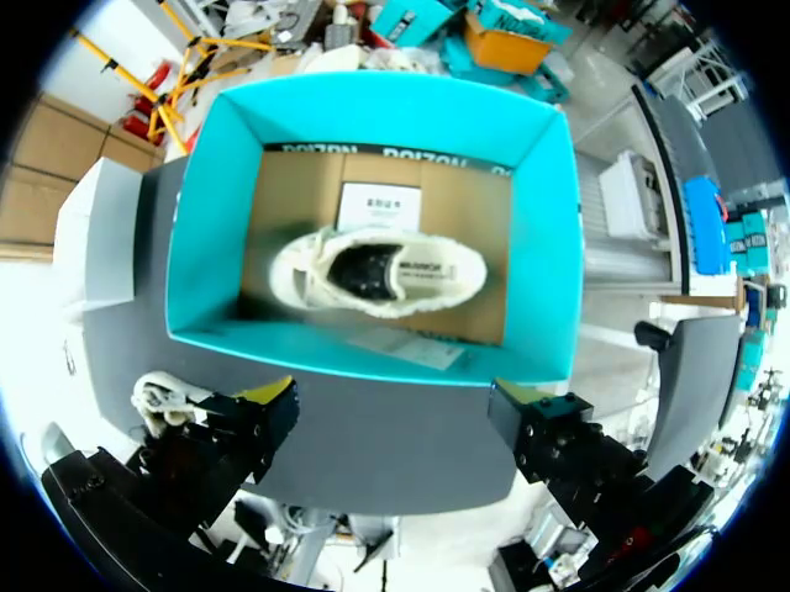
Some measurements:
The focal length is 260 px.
Operator: Toward the white paper label at 368,204, how far does the shoe at 379,271 need to go in each camera direction: left/right, up/down, forward/back? Give it in millimetres.
Robot: 20 mm left; 99 mm up; 80 mm forward.
Operator: Does the shoe span more than 60 mm in width? Yes or no?
Robot: Yes.
Operator: For the shoe at 379,271 to reach the location of the teal shoebox at 412,114, what distances along the camera's left/right, up/down and forward/back are needed? Give it in millimetres.
Robot: 36 mm right; 182 mm up; 13 mm back.
